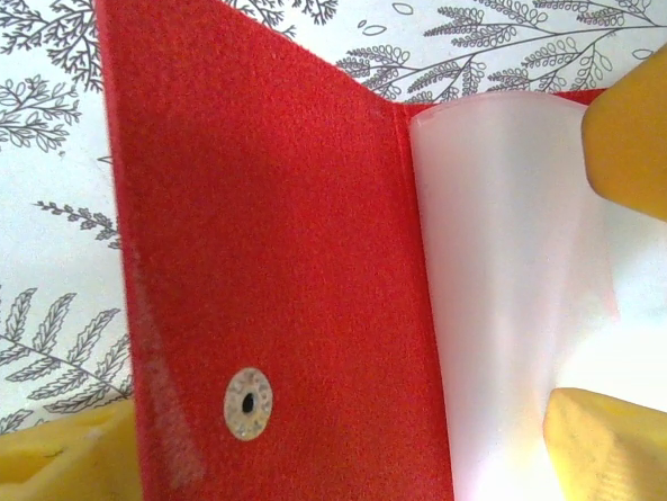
If you measured from the camera, how much farther would the spot at (516,160) be than the spot at (173,463)?
[A] 0.3 in [B] 1.2 in [C] 0.6 in [D] 2.2 in
Answer: [D]
depth from camera for the round silver snap stud near (250,403)
[A] 3.1 in [B] 2.1 in [C] 4.7 in
Answer: [B]
Is the spot at (552,428) or is the spot at (312,396) the farther one from the camera?
[A] the spot at (552,428) [B] the spot at (312,396)
Answer: [A]
